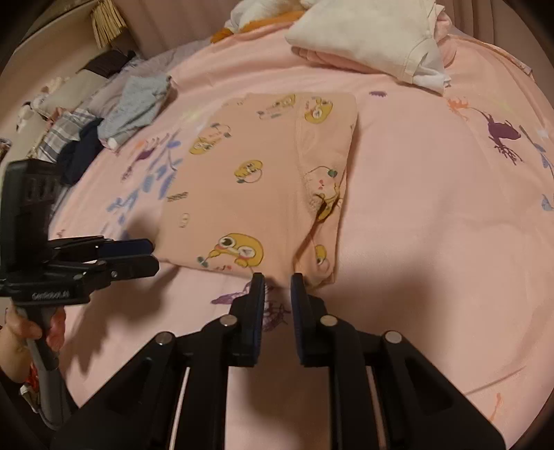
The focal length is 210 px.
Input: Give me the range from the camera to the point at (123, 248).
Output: roughly 0.157 metres
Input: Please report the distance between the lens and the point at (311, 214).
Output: roughly 0.132 metres
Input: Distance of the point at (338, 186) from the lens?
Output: roughly 0.136 metres
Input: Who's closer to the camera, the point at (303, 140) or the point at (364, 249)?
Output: the point at (364, 249)
